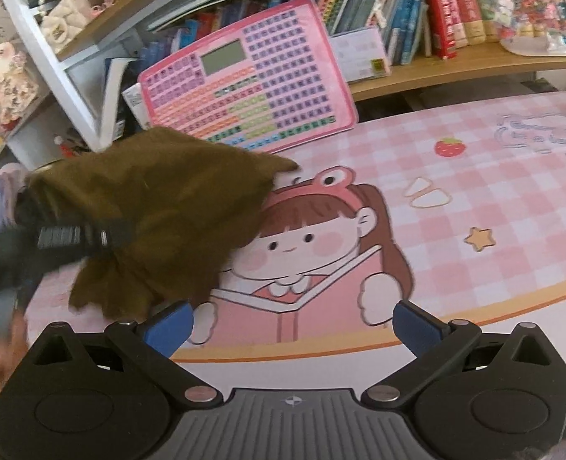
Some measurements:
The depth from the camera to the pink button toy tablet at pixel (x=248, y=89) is 42 centimeters.
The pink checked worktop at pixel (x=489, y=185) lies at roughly 25 centimeters from the camera.
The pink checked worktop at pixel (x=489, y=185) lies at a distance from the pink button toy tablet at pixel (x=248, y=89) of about 34 centimeters.
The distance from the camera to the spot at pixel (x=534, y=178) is 23 centimeters.
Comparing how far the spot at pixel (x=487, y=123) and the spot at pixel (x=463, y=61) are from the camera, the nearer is the spot at pixel (x=487, y=123).
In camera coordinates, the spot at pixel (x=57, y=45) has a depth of 37 centimeters.
